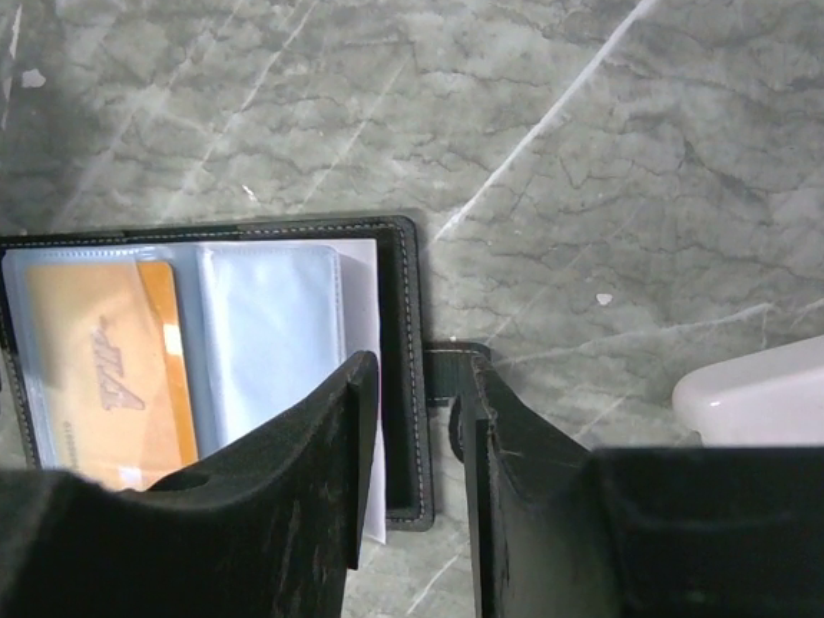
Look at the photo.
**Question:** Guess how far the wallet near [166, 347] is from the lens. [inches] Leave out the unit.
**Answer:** 8.0

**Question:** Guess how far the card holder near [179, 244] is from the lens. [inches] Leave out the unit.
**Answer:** 7.8

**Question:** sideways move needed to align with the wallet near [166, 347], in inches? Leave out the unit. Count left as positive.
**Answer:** 3.4

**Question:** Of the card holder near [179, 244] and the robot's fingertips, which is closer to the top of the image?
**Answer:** the card holder near [179, 244]

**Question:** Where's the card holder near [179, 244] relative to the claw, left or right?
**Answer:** left

